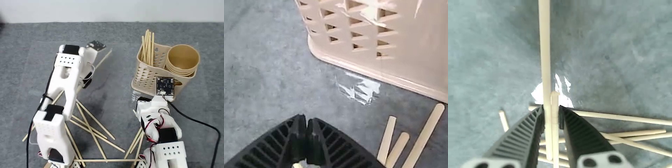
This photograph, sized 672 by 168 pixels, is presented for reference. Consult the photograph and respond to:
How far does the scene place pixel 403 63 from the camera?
0.181 m

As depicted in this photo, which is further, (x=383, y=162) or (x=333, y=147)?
(x=383, y=162)

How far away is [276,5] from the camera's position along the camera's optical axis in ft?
0.816

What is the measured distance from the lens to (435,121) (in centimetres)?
20.1

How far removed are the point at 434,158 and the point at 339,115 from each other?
2.68 inches

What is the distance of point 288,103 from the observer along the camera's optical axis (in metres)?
0.217

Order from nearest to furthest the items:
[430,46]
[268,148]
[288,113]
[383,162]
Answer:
[268,148] → [430,46] → [383,162] → [288,113]

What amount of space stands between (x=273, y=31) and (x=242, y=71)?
0.134 feet

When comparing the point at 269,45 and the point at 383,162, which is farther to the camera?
the point at 269,45

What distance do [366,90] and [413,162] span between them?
0.058 meters

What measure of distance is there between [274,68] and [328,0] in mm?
99

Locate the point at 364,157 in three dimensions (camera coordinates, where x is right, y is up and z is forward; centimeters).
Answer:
(1.0, -2.5, 10.4)

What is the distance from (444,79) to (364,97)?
5.6cm

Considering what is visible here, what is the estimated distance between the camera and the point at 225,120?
218 millimetres

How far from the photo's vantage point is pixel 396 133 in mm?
202

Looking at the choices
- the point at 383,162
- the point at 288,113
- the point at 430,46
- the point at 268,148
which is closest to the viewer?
the point at 268,148

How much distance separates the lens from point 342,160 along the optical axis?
0.104 meters

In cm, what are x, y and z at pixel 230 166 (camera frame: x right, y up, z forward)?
(-3.4, -2.7, 9.6)

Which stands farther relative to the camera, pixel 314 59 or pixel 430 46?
pixel 314 59

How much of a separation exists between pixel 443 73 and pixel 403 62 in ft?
0.077

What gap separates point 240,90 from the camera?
22.5 centimetres

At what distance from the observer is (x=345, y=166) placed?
0.100 meters

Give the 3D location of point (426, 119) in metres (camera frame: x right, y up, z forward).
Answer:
(0.061, -0.024, 0.204)
